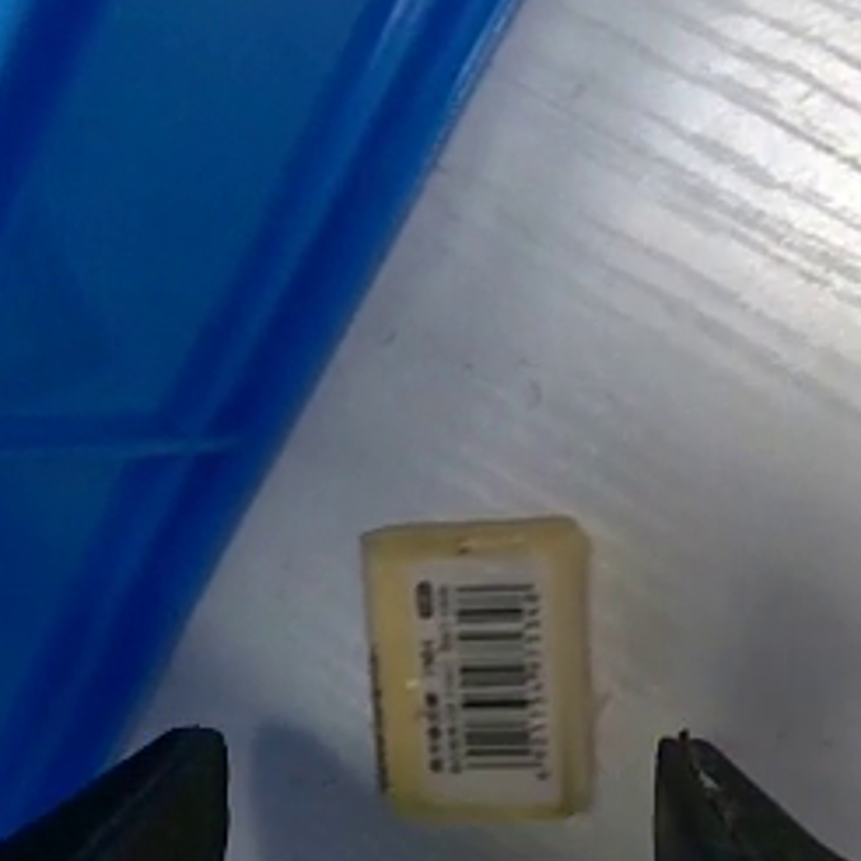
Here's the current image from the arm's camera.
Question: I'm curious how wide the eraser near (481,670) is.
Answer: 0.9 in

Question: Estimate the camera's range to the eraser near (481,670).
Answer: 5.8 in

